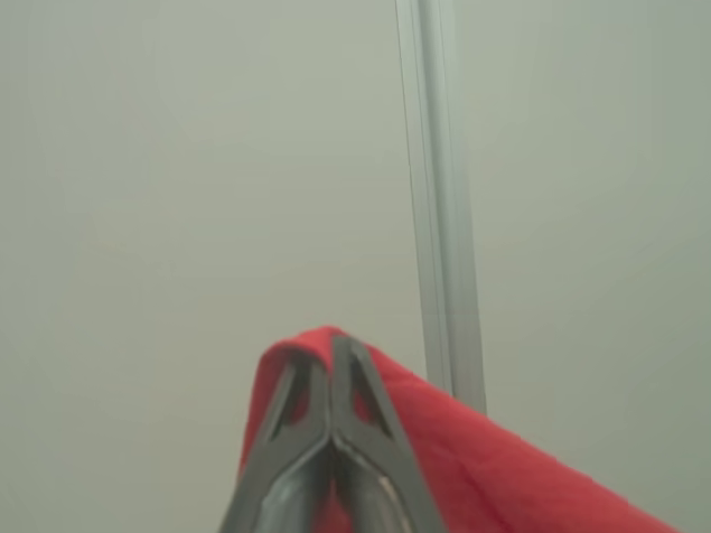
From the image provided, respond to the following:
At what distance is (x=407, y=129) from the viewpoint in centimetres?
58.8

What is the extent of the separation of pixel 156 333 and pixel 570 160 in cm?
49.3

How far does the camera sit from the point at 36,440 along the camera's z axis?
43.6cm

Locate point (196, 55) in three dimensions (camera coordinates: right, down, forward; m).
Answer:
(-0.148, -0.196, 0.521)

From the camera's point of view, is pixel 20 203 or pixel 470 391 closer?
pixel 20 203

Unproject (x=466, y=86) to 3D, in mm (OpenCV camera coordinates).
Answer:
(120, -194, 614)

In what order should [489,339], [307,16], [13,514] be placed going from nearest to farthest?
[13,514], [307,16], [489,339]

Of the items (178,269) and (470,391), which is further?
(470,391)

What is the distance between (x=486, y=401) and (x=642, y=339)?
22.3 centimetres

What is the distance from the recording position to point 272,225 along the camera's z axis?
53.2 centimetres

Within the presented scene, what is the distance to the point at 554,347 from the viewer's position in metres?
0.630

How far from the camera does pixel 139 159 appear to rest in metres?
0.496

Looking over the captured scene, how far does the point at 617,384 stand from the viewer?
0.649m

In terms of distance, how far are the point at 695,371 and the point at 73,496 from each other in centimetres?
71.1

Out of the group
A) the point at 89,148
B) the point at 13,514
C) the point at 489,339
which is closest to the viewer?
the point at 13,514

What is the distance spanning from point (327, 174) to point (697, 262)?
48.5 centimetres

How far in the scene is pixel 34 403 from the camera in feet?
1.445

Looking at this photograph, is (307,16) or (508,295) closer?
(307,16)

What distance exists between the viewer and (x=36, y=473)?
432mm

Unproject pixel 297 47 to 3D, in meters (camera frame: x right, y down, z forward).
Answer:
(-0.057, -0.214, 0.554)

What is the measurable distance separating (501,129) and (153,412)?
0.466m

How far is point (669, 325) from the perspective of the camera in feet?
2.222

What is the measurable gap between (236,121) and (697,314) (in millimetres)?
597
